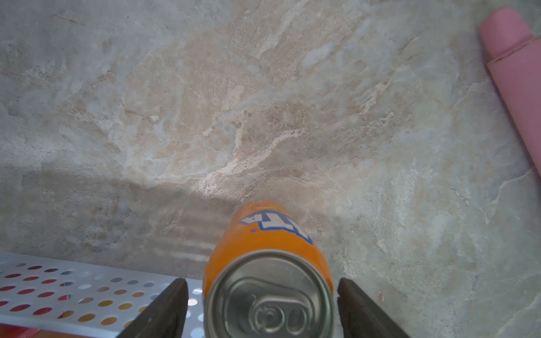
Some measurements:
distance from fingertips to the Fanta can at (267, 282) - 19 mm
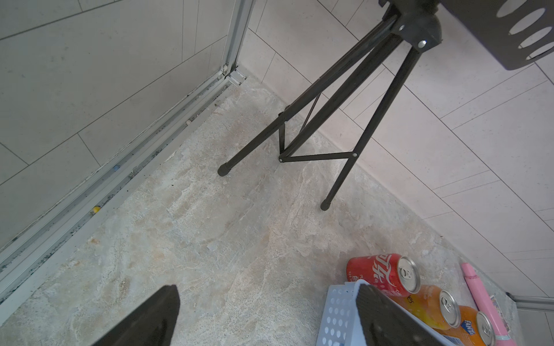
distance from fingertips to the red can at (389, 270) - 307 mm
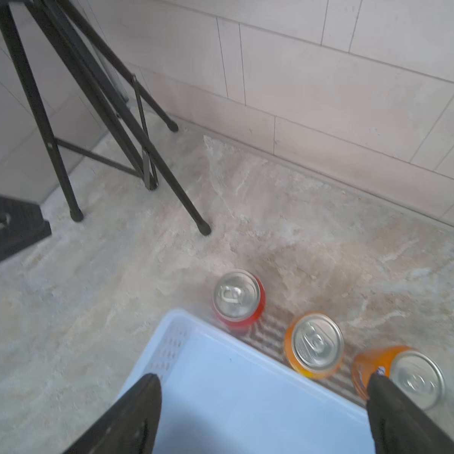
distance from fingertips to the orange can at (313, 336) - 189 mm
